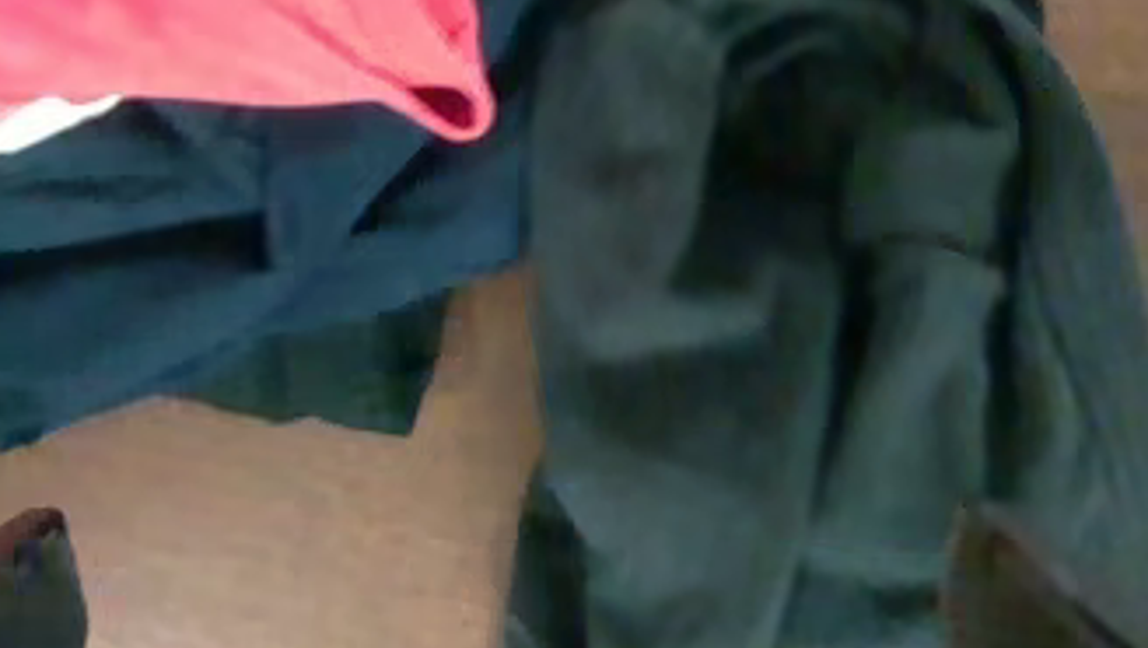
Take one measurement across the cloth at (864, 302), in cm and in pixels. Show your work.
True size ~ 16.0 cm
Edges: (537, 302), (1142, 302)
Size in the image = 1142 - 537 = 605 px
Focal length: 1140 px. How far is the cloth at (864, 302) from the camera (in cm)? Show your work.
Distance = focal length * true size / size in the image = 1140 * 16.0 / 605 = 30.1 cm
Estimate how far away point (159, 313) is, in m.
0.299
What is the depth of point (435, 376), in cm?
35.1
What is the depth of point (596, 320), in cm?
32.3
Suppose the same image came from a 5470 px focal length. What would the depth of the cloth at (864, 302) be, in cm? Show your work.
Distance = focal length * true size / size in the image = 5470 * 16.0 / 605 = 144.7 cm
